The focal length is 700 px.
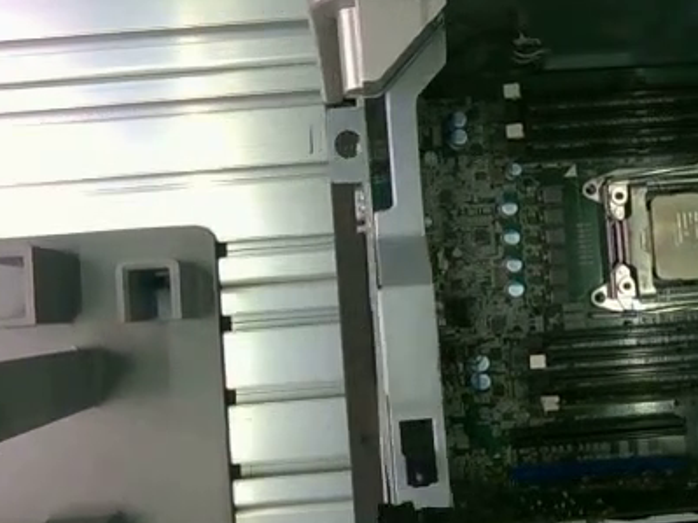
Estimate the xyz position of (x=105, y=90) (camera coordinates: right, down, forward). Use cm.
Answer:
(-13.2, -9.3, 38.2)

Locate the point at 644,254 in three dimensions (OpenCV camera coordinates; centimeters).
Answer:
(15.1, -0.4, 34.8)

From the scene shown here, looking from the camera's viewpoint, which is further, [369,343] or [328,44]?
[369,343]

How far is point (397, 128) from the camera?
223 millimetres

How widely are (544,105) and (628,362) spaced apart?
0.139 metres

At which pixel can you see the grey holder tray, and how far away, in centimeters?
(168, 369), 36.7 centimeters

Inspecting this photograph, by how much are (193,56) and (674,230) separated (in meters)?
0.271

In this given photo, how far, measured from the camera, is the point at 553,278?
1.138ft

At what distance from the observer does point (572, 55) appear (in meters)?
0.347

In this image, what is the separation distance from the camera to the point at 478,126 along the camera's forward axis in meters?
0.358

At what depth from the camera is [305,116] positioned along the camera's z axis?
0.379m

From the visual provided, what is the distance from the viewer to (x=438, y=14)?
21.5 cm

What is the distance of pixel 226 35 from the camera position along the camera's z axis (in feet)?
1.256

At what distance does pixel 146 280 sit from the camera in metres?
0.345

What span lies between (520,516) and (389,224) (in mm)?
150

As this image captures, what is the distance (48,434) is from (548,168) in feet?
0.969

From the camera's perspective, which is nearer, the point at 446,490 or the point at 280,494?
the point at 446,490

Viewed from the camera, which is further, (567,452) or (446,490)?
(567,452)
